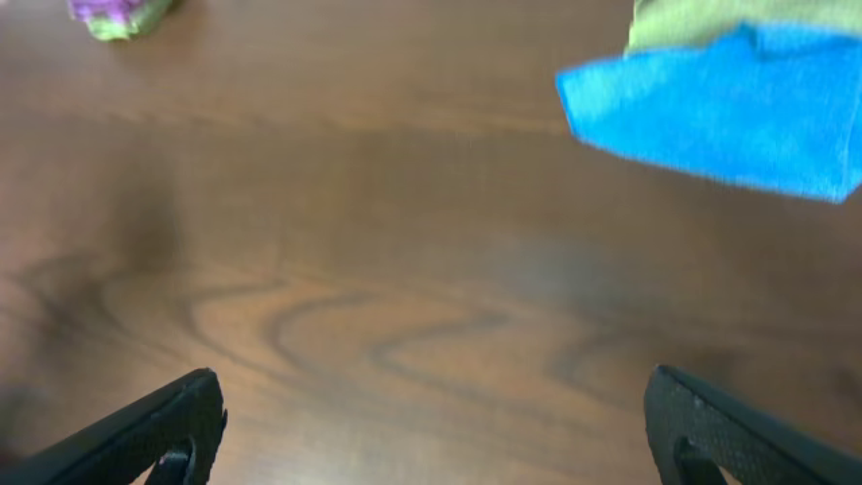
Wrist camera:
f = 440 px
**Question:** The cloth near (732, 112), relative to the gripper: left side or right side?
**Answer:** right

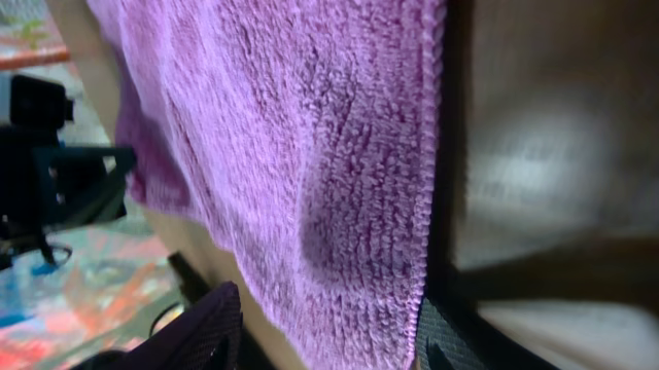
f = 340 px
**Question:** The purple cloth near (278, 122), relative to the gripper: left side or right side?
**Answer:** left

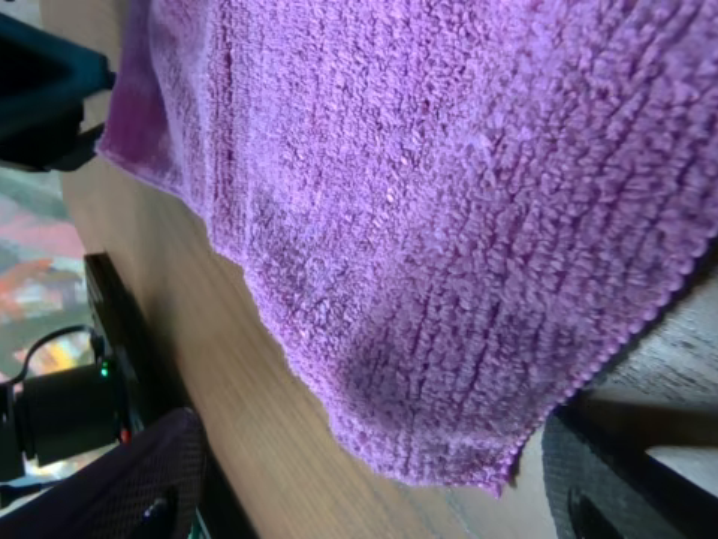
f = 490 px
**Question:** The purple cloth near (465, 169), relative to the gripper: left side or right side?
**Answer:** right

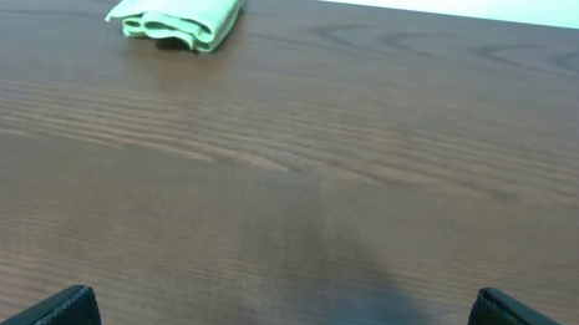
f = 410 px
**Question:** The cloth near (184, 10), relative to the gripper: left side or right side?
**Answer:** left

